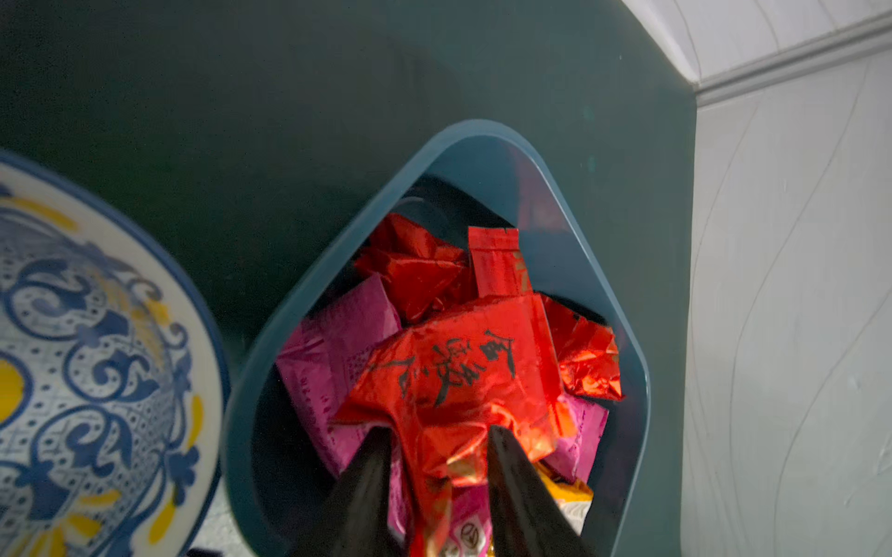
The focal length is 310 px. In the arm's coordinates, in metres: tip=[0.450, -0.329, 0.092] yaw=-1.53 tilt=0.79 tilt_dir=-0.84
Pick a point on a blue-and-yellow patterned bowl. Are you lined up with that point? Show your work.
Blue-and-yellow patterned bowl: pixel (116, 385)
Spot straight below the gripper: (442, 447)
Offset right in the picture ≈ -0.078 m
Offset up in the picture ≈ 0.018 m
Picture right, in the arm's axes = (cos(yaw), sin(yaw)) = (cos(-1.53), sin(-1.53)) = (0.041, -0.999)
Picture up, in the arm's axes = (-sin(yaw), cos(yaw)) = (0.999, 0.041)
Move = offset right * picture right + offset up * picture up = -0.078 * (0.041, -0.999) + 0.018 * (0.999, 0.041) = (0.015, 0.079) m
Goal = tip + move = (0.450, -0.329) + (0.015, 0.079) = (0.465, -0.250) m
Distance to move = sqrt(0.015^2 + 0.079^2) = 0.080 m
Lined up (within 0.02 m)? 0.080 >= 0.02, so no
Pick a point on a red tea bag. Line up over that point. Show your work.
Red tea bag: pixel (423, 268)
Spot straight below the gripper: (442, 447)
Offset right in the picture ≈ 0.013 m, ignoring height (the point only appears left of the landing spot because of the viewpoint)
Offset up in the picture ≈ 0.052 m
Picture right, in the arm's axes = (cos(yaw), sin(yaw)) = (cos(-1.53), sin(-1.53)) = (0.041, -0.999)
Picture up, in the arm's axes = (-sin(yaw), cos(yaw)) = (0.999, 0.041)
Move = offset right * picture right + offset up * picture up = 0.013 * (0.041, -0.999) + 0.052 * (0.999, 0.041) = (0.052, -0.011) m
Goal = tip + move = (0.450, -0.329) + (0.052, -0.011) = (0.502, -0.340) m
Distance to move = sqrt(0.052^2 + (-0.011)^2) = 0.053 m
Already lined up (within 0.02 m)? 0.053 >= 0.02, so no
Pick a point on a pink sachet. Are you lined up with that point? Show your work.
Pink sachet: pixel (571, 461)
Spot straight below the gripper: (442, 447)
Offset right in the picture ≈ 0.114 m
Offset up in the picture ≈ -0.055 m
Picture right, in the arm's axes = (cos(yaw), sin(yaw)) = (cos(-1.53), sin(-1.53)) = (0.041, -0.999)
Picture up, in the arm's axes = (-sin(yaw), cos(yaw)) = (0.999, 0.041)
Move = offset right * picture right + offset up * picture up = 0.114 * (0.041, -0.999) + (-0.055) * (0.999, 0.041) = (-0.050, -0.116) m
Goal = tip + move = (0.450, -0.329) + (-0.050, -0.116) = (0.400, -0.445) m
Distance to move = sqrt((-0.050)^2 + (-0.116)^2) = 0.126 m
Lined up (within 0.02 m)? 0.126 >= 0.02, so no
